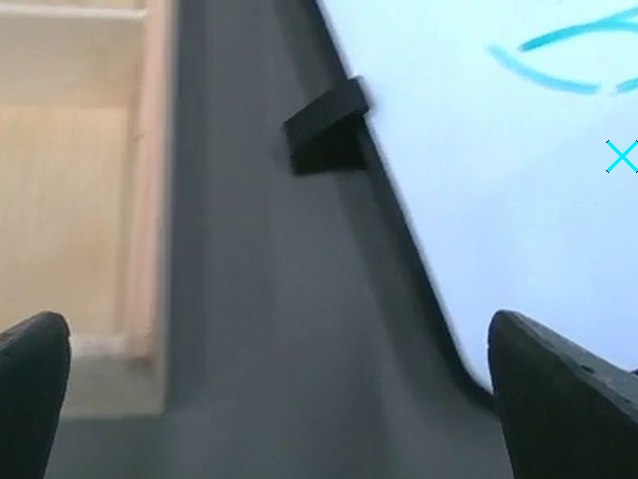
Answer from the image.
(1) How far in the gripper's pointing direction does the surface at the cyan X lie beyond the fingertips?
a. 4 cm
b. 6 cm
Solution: b
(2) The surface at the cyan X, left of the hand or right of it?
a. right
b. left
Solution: a
